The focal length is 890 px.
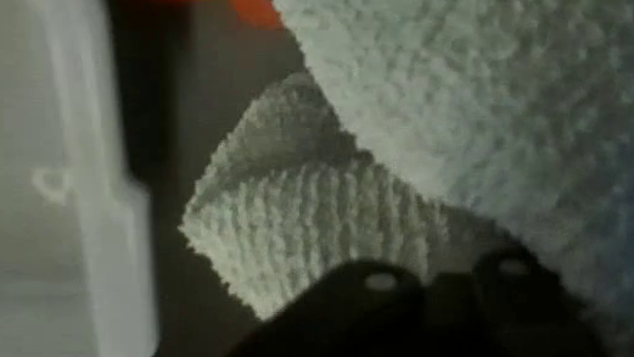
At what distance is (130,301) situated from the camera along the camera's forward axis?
1.043 feet

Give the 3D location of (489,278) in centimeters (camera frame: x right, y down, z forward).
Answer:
(2.4, 1.4, 12.2)

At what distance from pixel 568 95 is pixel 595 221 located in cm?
1.8

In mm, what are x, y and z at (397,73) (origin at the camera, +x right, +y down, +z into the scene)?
(12, -16, 133)

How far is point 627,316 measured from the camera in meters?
0.120

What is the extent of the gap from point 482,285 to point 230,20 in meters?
0.206

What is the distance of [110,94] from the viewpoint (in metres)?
0.269

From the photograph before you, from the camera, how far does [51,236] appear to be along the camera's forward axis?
1.133 ft

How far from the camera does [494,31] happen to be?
12.5 cm

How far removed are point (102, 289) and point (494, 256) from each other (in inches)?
8.37

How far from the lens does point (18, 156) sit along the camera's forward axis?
32.5 centimetres

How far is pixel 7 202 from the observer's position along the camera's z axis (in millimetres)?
337

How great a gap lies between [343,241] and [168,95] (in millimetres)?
199

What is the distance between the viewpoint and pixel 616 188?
121mm

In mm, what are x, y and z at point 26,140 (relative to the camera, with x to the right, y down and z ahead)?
(-99, -14, 320)

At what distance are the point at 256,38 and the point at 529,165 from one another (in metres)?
0.199

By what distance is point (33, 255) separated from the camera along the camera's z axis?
13.86 inches

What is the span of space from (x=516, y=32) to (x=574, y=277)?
35 millimetres
